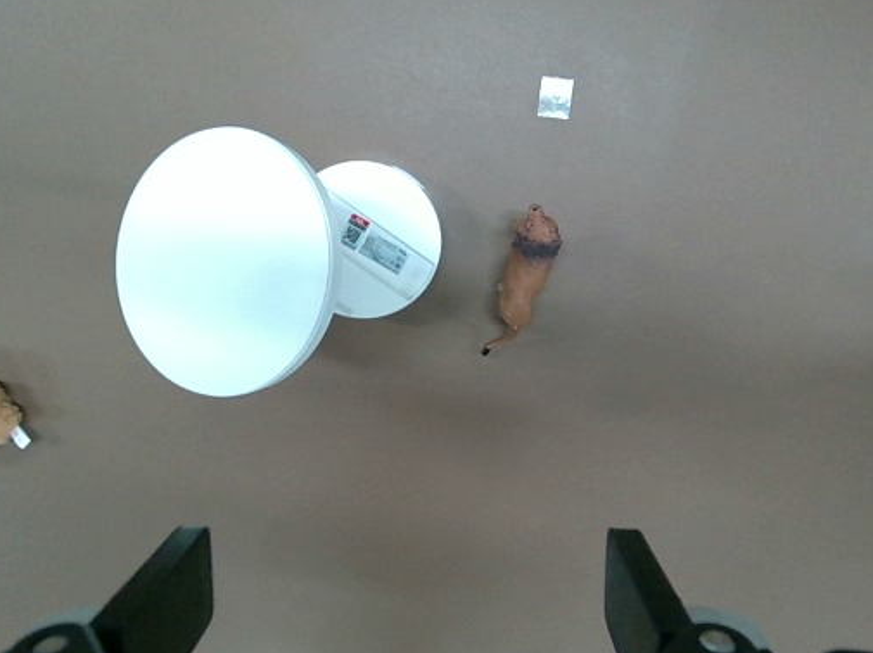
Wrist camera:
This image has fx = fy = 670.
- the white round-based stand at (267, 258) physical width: 4.0 inches
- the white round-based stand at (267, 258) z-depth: 10.9 inches
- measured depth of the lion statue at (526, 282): 18.8 inches
